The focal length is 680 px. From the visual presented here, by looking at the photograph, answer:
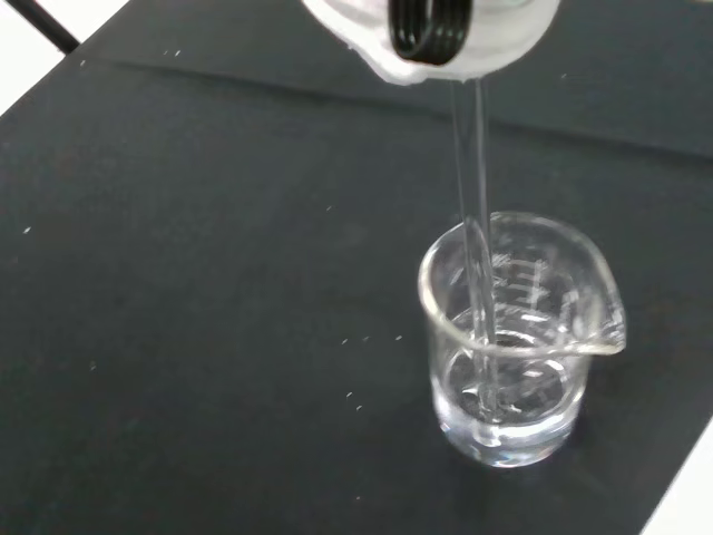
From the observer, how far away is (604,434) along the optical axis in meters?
0.308

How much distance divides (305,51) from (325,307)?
244mm

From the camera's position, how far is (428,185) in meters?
0.419

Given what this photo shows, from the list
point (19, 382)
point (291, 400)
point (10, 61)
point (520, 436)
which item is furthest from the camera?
point (10, 61)

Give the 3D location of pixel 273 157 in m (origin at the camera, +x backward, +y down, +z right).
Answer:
(-0.452, -0.074, -0.057)

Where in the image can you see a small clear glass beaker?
(516, 334)

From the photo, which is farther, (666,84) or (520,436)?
(666,84)

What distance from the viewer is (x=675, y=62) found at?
0.465m

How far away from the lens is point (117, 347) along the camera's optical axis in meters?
0.370

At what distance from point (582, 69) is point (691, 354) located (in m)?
0.230

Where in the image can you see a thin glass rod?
[475,223]

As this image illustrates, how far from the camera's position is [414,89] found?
1.573 ft

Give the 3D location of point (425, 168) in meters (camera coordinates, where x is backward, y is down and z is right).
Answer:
(-0.429, -0.063, 0.041)

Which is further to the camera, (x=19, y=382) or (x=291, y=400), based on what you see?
(x=19, y=382)

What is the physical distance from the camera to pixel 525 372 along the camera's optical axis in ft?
0.802

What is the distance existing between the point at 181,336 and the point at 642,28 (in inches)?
15.20

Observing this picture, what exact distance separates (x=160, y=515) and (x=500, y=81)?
13.67 inches

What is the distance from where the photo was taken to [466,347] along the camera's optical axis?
9.24 inches

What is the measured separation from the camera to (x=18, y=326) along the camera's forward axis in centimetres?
38.7
